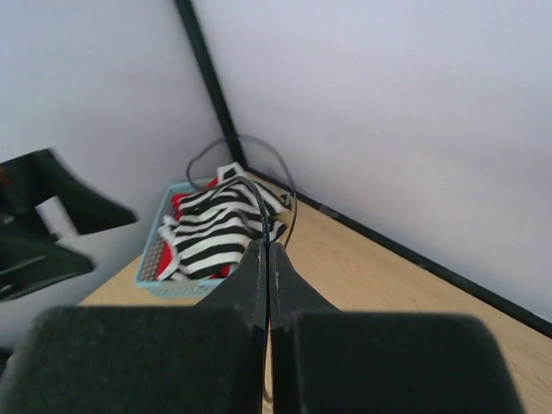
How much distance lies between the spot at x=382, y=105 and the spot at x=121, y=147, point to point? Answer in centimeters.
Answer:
56.8cm or so.
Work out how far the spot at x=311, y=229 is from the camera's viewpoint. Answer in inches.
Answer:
It's 31.2in away.
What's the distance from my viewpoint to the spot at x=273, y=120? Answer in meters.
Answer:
Approximately 0.783m.
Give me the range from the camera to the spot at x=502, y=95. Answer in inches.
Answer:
15.9in from the camera.
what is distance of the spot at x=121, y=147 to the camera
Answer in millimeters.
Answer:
It's 762mm away.
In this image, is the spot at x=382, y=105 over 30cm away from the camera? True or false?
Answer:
True
